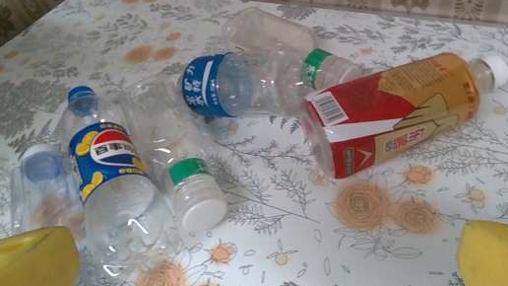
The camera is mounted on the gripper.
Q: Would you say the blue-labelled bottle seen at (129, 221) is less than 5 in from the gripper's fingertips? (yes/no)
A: No
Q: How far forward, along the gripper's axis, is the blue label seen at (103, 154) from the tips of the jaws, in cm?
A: 20.5 cm
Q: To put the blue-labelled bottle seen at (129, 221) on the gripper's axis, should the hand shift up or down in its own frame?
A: Down
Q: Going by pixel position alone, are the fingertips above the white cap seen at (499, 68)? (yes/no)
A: No
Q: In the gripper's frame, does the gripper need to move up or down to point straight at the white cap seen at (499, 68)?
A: Down
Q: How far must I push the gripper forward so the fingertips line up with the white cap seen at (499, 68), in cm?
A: 24.1 cm
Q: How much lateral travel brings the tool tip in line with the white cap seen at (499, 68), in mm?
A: 208 mm right
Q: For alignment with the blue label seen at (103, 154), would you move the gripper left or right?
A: Left
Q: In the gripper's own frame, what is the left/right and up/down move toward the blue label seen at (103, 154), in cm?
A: 13.5 cm left and 11.1 cm down
